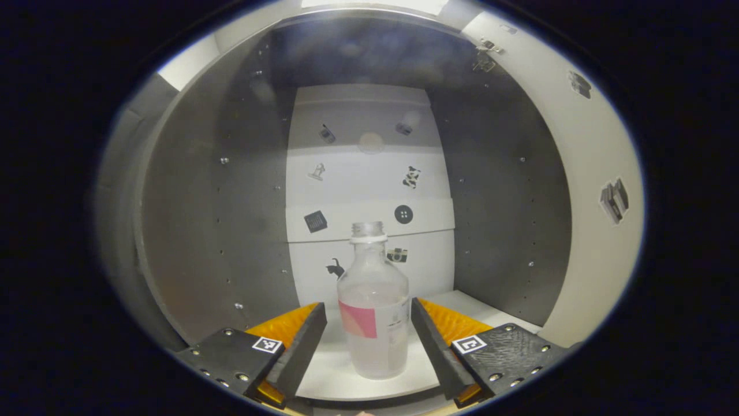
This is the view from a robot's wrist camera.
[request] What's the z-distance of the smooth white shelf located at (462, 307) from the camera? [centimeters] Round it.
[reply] 29
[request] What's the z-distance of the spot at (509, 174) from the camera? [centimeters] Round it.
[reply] 22
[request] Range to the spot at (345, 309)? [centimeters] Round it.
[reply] 13
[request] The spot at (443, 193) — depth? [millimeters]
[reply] 408
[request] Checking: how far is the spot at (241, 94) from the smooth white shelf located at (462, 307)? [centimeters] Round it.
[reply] 54
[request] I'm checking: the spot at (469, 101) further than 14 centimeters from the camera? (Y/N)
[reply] Y.
